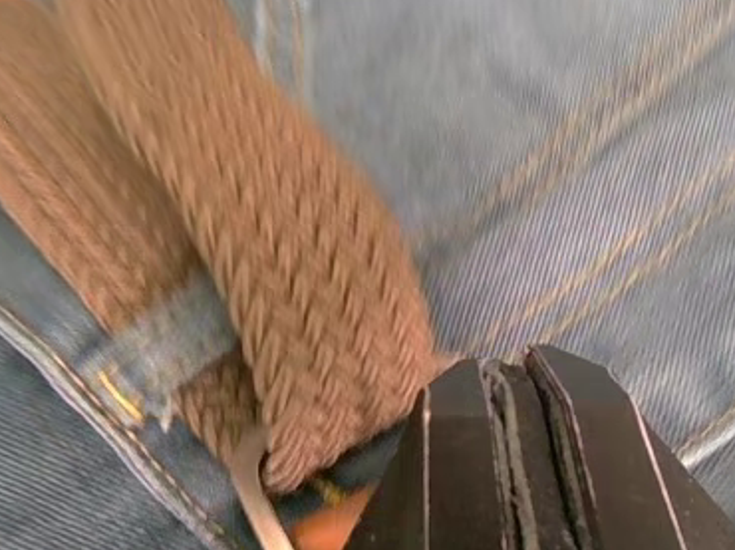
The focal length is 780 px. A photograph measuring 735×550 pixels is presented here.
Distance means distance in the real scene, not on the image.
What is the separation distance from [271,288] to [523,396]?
0.038 meters

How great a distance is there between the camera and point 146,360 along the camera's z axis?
119 millimetres

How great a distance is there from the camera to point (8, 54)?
0.442 feet

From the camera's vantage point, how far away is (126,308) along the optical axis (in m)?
0.121

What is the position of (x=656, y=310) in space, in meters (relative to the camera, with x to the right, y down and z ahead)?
(0.048, 0.006, 0.127)

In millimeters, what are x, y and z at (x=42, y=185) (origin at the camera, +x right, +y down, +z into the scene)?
(-48, -13, 124)

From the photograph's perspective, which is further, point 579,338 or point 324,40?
point 324,40

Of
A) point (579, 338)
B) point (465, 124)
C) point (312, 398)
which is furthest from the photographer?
point (465, 124)

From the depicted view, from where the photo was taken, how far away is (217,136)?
11.4 centimetres

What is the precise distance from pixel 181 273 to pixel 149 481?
1.22 inches

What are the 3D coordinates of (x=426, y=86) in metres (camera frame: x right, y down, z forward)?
(0.012, -0.038, 0.159)

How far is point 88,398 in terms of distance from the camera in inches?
4.75

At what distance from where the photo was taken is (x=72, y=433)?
0.131 m

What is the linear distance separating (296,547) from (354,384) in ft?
0.081

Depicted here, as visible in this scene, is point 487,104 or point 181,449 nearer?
point 181,449

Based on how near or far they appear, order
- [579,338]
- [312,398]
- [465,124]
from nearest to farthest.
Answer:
[312,398] → [579,338] → [465,124]

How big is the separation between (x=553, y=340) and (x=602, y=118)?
0.049 meters

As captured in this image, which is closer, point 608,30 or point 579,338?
point 579,338

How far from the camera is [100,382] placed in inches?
4.76

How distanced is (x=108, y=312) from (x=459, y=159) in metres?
0.068

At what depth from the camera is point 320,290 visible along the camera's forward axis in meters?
0.101

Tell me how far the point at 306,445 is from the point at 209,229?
0.102ft

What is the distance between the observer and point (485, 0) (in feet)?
0.553
